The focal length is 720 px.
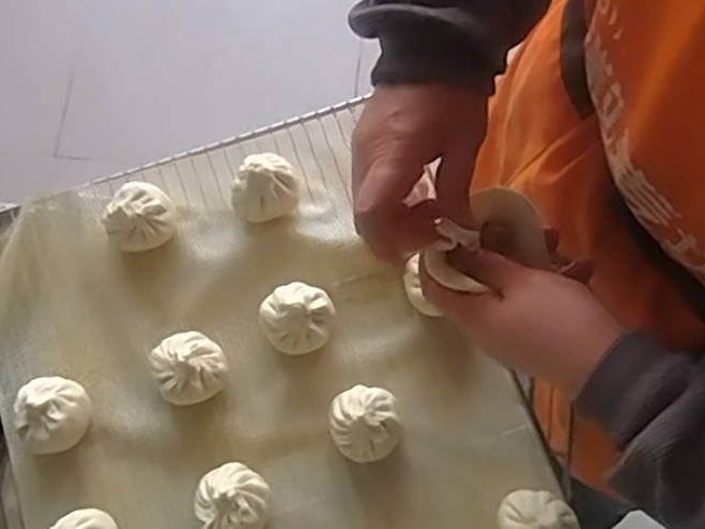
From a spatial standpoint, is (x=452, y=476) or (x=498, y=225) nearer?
(x=498, y=225)

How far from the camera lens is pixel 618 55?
320 mm

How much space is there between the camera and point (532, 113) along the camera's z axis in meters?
0.522

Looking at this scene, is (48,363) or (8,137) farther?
(8,137)

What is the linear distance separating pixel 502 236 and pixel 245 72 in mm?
1382

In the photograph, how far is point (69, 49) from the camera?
152.4 centimetres

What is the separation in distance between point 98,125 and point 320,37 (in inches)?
22.50

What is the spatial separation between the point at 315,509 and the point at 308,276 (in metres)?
0.172

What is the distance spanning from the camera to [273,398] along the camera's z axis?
54.1 cm

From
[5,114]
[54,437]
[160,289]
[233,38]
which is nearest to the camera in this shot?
[54,437]

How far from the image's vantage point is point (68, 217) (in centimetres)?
58.5

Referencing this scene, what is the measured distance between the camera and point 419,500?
1.703 ft

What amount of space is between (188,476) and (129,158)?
4.005 feet

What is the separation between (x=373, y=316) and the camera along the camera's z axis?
56.4cm

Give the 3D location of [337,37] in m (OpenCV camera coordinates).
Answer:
(-0.038, -0.560, 1.776)

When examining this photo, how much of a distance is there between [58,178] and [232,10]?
54.8 cm

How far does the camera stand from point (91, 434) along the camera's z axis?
0.535 meters

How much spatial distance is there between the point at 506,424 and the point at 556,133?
0.707ft

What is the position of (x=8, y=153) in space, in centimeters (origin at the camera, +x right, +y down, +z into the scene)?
(-74.4, -23.9, 153.3)

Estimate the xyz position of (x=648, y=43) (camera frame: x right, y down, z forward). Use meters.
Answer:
(0.118, -0.088, 0.291)

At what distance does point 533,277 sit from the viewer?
1.269ft

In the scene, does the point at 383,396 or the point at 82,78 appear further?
the point at 82,78

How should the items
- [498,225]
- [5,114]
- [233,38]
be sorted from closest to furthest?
[498,225] < [5,114] < [233,38]
